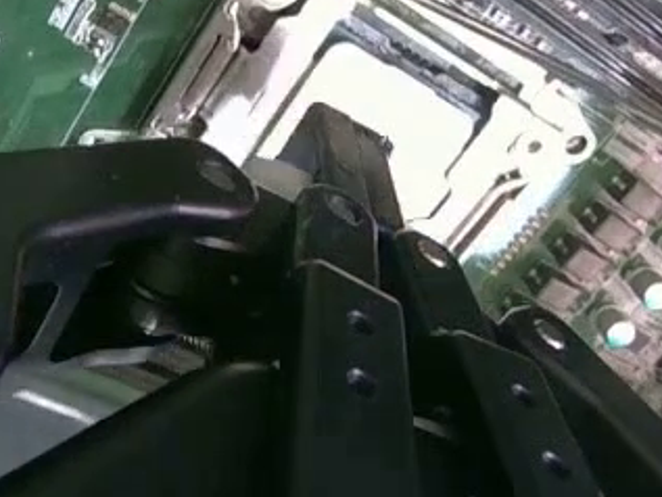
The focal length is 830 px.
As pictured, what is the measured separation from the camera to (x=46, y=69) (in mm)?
167

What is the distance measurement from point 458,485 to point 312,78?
0.101 m

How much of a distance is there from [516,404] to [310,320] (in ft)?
0.085

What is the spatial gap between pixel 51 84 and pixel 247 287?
79mm

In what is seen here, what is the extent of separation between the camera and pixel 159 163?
0.111 m

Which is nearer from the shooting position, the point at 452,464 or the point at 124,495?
the point at 124,495

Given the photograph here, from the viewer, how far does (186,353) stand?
0.376 feet

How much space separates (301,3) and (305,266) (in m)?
0.079

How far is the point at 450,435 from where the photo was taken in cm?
9.8

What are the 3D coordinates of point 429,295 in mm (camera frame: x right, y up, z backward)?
(14, -6, -119)

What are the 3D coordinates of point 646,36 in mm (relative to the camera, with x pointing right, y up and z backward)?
(69, 47, -184)

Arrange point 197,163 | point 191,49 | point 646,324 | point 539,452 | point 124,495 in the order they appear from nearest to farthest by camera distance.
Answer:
point 124,495 < point 539,452 < point 197,163 < point 191,49 < point 646,324

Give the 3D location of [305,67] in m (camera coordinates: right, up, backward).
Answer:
(-0.005, 0.037, -0.169)

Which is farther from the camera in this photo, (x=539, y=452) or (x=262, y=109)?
(x=262, y=109)

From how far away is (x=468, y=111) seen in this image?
7.20 inches

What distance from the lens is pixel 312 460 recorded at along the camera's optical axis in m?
0.073

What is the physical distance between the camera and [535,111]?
18.9 cm

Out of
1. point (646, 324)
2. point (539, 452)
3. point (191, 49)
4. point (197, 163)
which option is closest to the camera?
point (539, 452)

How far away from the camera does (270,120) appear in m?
0.174

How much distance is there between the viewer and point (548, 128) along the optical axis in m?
0.190

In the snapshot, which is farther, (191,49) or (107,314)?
(191,49)

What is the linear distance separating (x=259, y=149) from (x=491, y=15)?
5.7 cm
